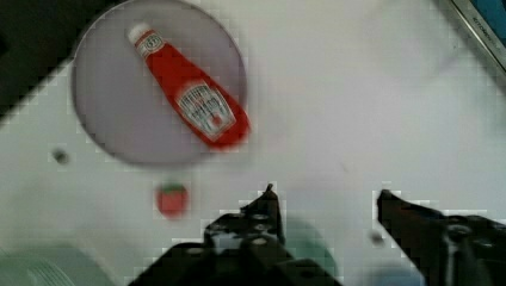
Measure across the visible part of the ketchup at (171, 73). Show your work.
Actual size ≈ 21.0 cm
Endpoints: (129, 31), (240, 141)
Size in pixels = √((240 − 129)² + (141 − 31)²) = 156 px
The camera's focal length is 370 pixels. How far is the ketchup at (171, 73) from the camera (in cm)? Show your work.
Distance from the camera = focal length × actual size ÷ size in pixels = 370 × 21.0 ÷ 156 = 49.8 cm
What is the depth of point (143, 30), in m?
0.49
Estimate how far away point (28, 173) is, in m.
0.52
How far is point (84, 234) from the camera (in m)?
0.52
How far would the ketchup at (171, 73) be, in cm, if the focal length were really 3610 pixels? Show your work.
Distance from the camera = focal length × actual size ÷ size in pixels = 3610 × 21.0 ÷ 156 = 486.0 cm
